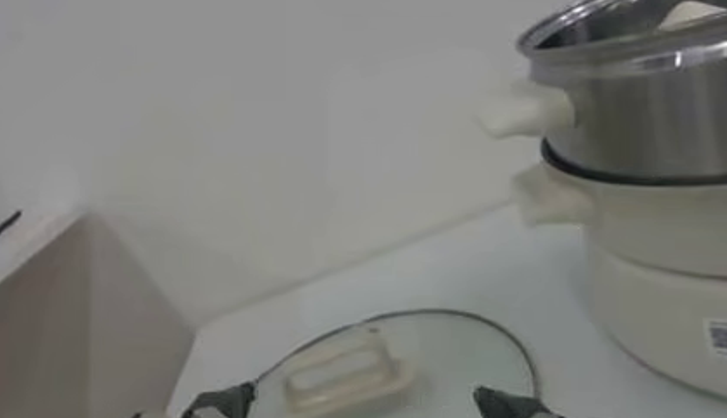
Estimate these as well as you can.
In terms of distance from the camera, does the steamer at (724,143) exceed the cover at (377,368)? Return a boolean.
False
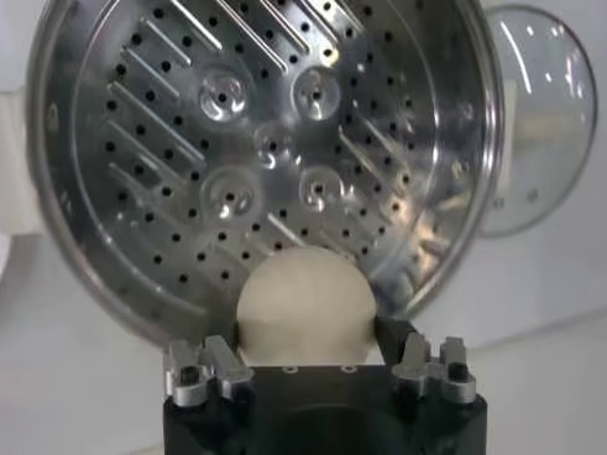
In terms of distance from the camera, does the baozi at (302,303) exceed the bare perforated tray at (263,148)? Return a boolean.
False
